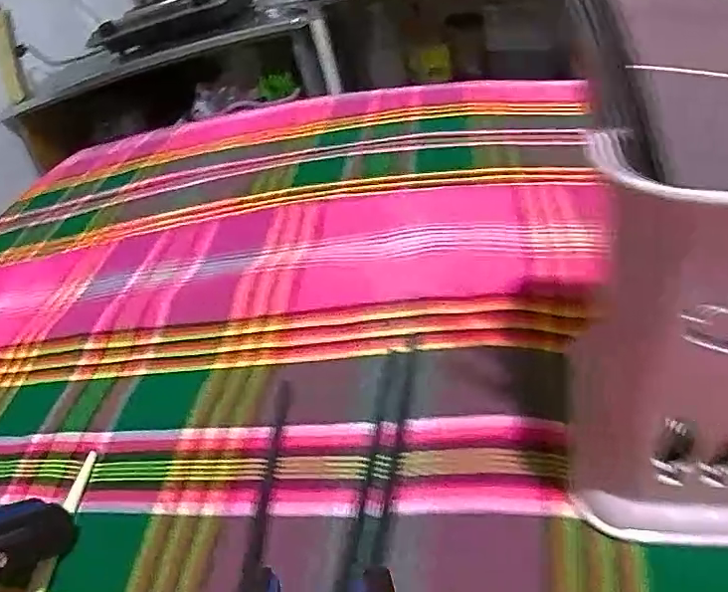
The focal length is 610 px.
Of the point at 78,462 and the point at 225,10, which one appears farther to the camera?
the point at 225,10

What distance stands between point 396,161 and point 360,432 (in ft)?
0.742

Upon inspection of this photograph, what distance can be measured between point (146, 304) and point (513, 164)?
0.229 meters

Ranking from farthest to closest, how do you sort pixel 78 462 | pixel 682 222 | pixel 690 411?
pixel 78 462 → pixel 690 411 → pixel 682 222

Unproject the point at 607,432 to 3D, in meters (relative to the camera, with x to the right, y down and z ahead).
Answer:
(0.068, 0.035, 0.158)

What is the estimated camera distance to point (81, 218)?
1.454 ft

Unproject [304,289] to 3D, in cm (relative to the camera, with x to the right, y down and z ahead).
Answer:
(-2.8, -0.3, 29.2)

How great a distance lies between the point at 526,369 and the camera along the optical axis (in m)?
0.224

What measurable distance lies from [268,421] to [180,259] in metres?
0.154

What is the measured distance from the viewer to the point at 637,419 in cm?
14.4

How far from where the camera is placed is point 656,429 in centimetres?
14.3

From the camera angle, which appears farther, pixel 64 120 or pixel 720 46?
pixel 64 120

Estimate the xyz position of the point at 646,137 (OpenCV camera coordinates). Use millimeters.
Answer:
(66, -40, 131)

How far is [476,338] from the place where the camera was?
0.795ft

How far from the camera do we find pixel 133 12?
1.200m

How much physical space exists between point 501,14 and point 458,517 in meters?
1.429

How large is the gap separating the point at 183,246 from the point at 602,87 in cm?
28.3

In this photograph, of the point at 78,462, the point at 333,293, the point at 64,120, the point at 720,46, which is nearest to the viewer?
the point at 720,46

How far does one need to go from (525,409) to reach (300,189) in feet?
0.748

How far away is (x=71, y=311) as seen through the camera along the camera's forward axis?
32.5 centimetres

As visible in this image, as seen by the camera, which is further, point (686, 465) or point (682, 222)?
point (686, 465)

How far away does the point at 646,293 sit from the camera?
12.2 centimetres

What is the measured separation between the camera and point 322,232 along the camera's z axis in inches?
13.11
